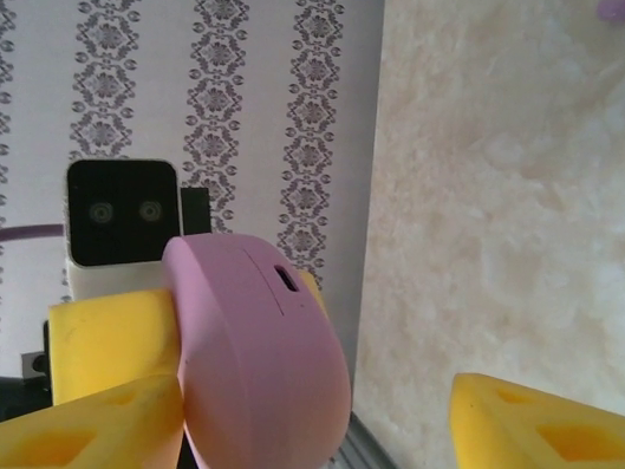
The z-distance from the camera to the spot at pixel (295, 188) is 652 mm.
In the depth comparison of the spot at pixel (203, 333) and the spot at pixel (591, 402), the closer one is the spot at pixel (203, 333).
Between the spot at pixel (557, 46) and the pink-purple bud at (619, 5), the one lying at greater depth is the spot at pixel (557, 46).
In this image, the depth of the spot at pixel (403, 300) is roughly 507 mm.
The camera sees the spot at pixel (85, 93) at a depth of 565 mm.
The spot at pixel (285, 298) has a depth from the camera of 89 mm.
